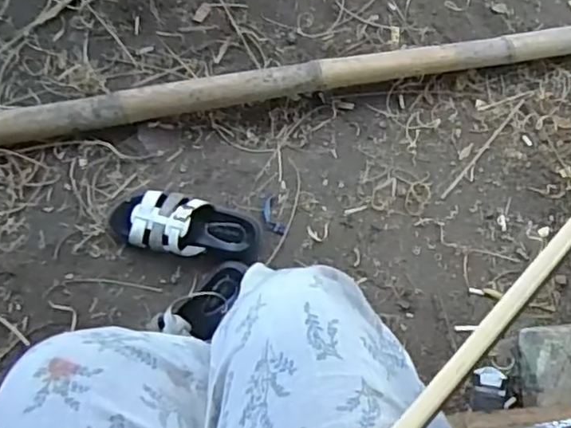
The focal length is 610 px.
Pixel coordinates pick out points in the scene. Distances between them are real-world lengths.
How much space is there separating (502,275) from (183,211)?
0.579 m

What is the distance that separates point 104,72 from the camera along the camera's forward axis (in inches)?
45.32

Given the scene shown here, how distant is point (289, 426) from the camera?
390 millimetres

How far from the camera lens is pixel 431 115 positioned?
1.152m

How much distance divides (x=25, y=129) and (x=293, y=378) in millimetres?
839

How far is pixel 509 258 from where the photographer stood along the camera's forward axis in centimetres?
110.5

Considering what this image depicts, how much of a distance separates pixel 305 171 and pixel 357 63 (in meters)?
0.225

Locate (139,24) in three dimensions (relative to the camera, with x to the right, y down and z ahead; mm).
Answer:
(-275, -368, 1174)

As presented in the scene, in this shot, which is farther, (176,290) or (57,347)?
(176,290)

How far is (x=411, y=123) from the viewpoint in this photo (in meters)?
1.153

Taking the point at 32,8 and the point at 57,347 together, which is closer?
the point at 57,347

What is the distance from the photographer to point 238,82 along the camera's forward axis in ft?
3.566

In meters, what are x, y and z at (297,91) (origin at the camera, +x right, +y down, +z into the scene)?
(0.024, -0.228, 1.104)

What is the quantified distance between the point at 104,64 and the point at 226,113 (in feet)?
0.794

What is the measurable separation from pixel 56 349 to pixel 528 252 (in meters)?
0.886

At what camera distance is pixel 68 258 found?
42.67 inches

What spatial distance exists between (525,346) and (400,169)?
0.380 metres

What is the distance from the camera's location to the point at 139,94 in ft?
3.522

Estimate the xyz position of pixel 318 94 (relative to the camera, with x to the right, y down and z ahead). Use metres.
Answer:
(0.067, -0.235, 1.163)

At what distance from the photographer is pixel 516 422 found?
0.487 m
